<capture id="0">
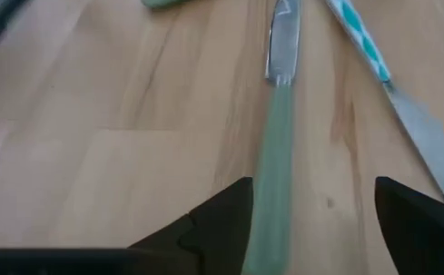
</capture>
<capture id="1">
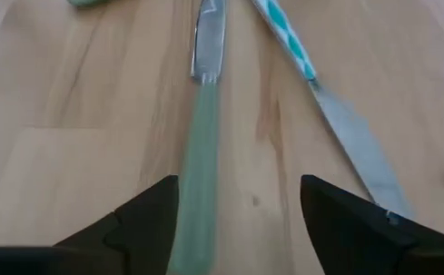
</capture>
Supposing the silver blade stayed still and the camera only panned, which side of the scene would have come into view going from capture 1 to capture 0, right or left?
left
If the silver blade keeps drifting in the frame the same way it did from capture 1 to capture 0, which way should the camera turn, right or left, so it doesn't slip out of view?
right
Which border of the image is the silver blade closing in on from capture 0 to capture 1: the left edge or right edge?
left edge
